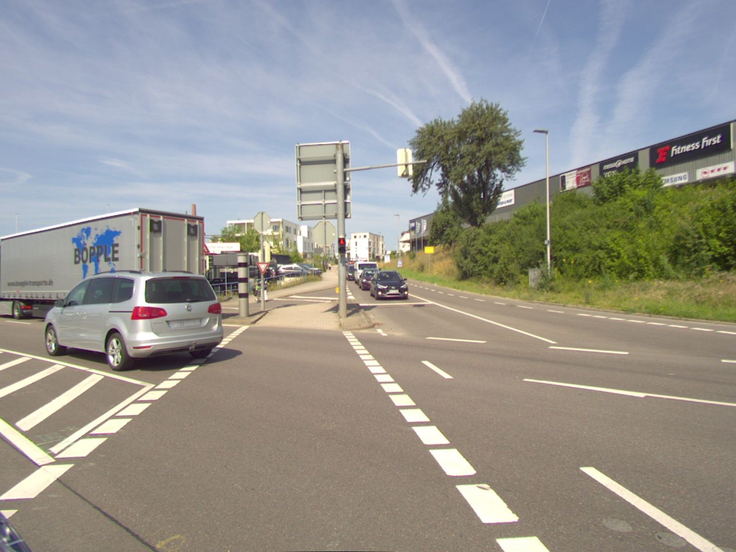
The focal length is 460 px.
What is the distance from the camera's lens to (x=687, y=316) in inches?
603

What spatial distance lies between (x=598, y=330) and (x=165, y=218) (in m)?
13.3

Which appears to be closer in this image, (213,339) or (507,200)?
(213,339)

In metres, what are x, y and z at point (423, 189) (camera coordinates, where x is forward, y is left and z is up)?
(45.87, -5.43, 8.37)

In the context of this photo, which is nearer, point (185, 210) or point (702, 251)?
point (185, 210)

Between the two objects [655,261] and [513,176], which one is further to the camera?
[513,176]

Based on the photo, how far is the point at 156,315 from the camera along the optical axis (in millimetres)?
7037

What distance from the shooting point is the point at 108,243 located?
624 inches

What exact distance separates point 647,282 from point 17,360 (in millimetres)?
22052

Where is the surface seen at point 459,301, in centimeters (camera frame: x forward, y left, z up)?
(2387, -466, -130)

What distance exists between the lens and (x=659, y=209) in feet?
83.5

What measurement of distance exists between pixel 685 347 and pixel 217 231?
13.8 m

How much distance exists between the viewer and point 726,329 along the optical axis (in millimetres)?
13172

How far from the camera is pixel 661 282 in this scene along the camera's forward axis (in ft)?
67.6

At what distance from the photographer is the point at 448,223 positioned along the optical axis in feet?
206

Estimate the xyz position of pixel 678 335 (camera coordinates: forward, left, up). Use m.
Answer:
(11.81, -7.63, -1.43)

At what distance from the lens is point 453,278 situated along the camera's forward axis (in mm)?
38311

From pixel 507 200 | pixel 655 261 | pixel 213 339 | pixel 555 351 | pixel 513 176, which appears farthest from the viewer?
pixel 507 200

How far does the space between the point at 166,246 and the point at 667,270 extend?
852 inches

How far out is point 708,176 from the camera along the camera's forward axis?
127 ft

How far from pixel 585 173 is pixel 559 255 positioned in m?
33.3

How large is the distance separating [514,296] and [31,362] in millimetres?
22023

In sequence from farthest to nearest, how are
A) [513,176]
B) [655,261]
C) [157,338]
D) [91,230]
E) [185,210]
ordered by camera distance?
[513,176], [655,261], [91,230], [185,210], [157,338]
